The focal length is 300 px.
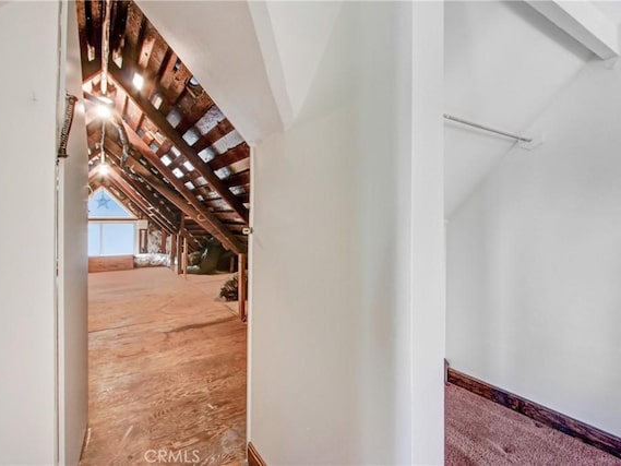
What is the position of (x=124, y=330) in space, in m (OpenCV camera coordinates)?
(-1.86, 0.98, 3.08)

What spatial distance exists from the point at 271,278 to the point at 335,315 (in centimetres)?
43

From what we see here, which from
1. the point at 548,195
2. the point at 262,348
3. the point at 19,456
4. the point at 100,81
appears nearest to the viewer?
the point at 19,456

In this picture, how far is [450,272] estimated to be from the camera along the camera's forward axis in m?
2.02

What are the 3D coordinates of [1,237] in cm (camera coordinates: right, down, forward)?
(-71, 1, 70)

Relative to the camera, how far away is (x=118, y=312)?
3.68 metres

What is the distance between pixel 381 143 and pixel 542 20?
1039 mm

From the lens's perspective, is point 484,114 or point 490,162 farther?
point 490,162

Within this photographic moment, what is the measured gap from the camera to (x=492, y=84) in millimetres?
1256

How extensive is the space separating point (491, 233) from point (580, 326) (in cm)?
62

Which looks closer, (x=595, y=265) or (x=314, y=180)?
(x=314, y=180)

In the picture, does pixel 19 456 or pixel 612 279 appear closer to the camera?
pixel 19 456

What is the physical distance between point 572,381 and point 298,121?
1828mm

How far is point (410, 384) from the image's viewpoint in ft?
2.11

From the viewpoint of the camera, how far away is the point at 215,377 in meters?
2.17

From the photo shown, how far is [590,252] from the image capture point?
142 centimetres

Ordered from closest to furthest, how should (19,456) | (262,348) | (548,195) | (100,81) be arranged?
(19,456), (262,348), (548,195), (100,81)

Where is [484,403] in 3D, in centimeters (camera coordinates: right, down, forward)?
(103, 101, 177)

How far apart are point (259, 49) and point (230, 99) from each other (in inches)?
13.2

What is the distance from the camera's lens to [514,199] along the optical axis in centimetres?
168

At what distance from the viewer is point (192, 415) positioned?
1.73 meters

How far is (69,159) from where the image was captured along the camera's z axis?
96 centimetres

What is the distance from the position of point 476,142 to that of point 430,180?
1.09 m
